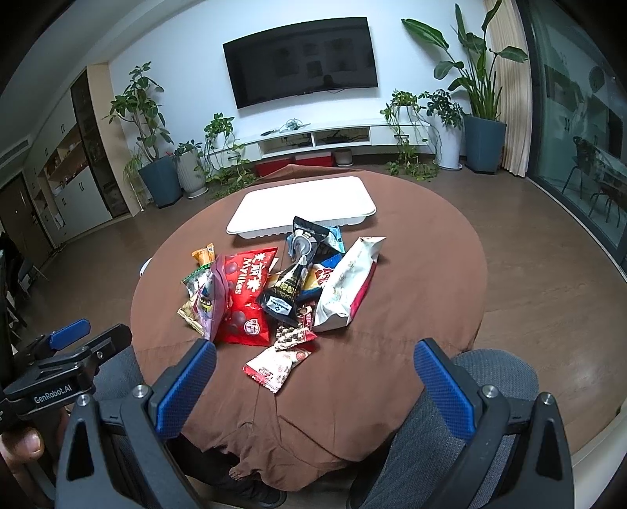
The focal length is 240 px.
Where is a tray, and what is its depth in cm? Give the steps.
Location: (302, 206)
Endpoints: (232, 216), (371, 197)
Size in the image = √((371 − 232)² + (216 − 197)²) = 140 px
Real size ≈ 28.4 cm
Depth = focal length × real size ÷ size in the image = 240 × 28.4 ÷ 140 = 48.7 cm
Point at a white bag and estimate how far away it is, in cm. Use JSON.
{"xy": [347, 284], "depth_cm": 28.5}
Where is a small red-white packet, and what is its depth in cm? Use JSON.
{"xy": [276, 366], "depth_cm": 22.3}
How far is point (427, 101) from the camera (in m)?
1.690
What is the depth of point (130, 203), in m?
2.447
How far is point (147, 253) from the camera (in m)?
1.655
